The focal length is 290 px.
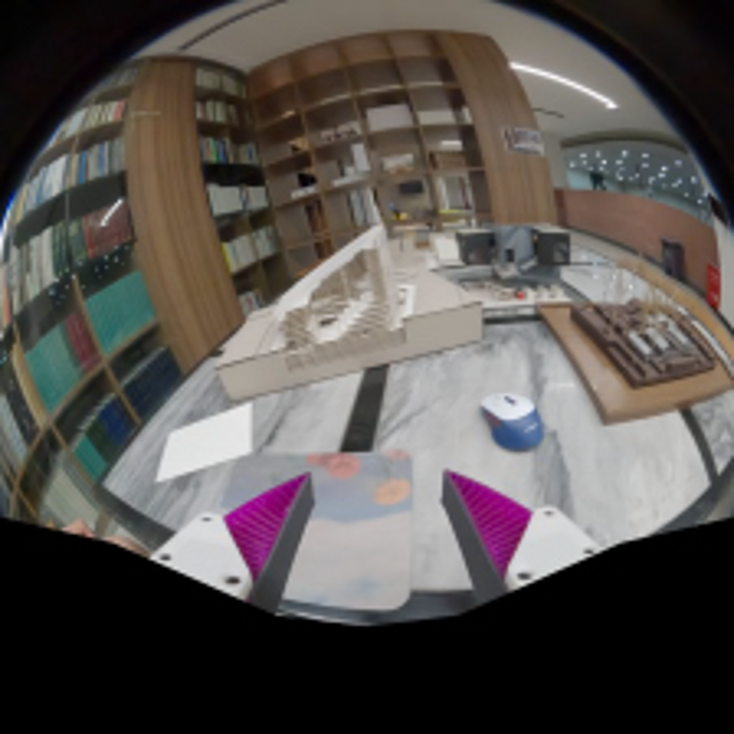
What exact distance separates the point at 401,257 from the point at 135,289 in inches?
60.08

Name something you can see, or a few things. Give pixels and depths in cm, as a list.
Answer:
- white sheet (204,440): 45.4 cm
- dark thin strip (368,401): 47.3 cm
- marbled table (444,411): 41.4 cm

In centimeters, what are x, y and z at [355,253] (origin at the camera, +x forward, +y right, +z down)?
(49.5, -2.2, -20.4)

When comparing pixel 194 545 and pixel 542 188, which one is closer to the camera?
pixel 194 545

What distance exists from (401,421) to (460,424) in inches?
3.41

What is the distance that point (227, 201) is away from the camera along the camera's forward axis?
1.88 meters

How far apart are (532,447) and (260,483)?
359 millimetres

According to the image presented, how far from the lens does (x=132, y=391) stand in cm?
105.2

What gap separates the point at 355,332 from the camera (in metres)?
0.53

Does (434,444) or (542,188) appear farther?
(542,188)

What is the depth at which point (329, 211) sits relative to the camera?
269.8cm

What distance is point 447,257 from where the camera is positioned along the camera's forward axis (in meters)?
1.22

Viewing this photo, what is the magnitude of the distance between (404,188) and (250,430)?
780.4 cm

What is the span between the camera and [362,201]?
5332 mm

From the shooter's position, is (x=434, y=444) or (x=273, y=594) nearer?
(x=273, y=594)

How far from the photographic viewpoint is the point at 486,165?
2090mm

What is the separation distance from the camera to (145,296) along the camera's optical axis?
1233 millimetres

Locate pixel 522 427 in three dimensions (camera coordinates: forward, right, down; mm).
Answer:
(308, 189, 75)
